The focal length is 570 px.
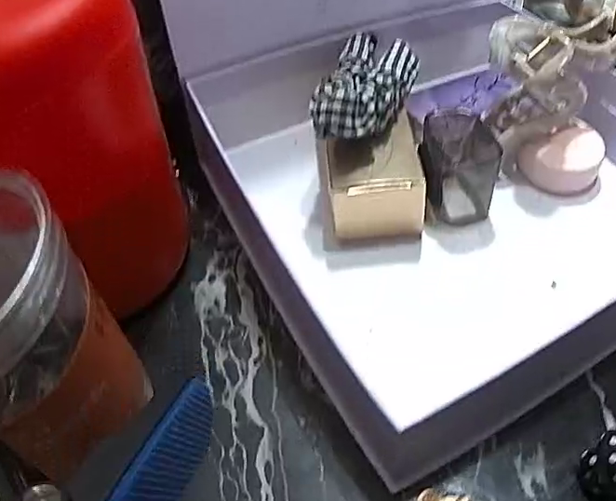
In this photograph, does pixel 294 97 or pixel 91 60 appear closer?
pixel 91 60

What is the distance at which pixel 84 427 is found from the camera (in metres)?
0.19

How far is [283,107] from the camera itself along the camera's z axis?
0.33 metres

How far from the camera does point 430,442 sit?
0.620 ft

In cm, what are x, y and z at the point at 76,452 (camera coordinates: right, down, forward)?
(-8.7, 7.3, 18.8)

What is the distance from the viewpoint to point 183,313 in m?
0.27

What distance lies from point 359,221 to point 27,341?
165mm

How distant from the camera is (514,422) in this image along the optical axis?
22.0 centimetres

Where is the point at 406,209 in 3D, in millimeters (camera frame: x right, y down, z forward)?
(46, -20, 266)

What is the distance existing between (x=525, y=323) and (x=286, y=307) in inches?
4.28

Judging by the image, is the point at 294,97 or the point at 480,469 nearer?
the point at 480,469

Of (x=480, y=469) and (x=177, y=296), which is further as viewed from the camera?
(x=177, y=296)

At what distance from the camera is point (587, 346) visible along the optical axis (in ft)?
0.68

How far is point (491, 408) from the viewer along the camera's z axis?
0.20 m

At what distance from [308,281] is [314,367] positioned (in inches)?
1.77

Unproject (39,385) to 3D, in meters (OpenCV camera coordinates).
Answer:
(-0.085, 0.042, 0.161)

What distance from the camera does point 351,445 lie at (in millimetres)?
222

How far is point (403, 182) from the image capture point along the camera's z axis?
0.26 m

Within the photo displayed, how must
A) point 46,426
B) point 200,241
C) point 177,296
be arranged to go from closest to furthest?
point 46,426
point 177,296
point 200,241

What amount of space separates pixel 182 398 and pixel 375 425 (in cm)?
9.5

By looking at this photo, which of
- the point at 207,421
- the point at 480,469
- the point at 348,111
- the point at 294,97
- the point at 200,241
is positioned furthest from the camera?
the point at 294,97

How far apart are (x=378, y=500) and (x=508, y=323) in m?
0.10

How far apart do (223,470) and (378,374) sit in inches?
3.04
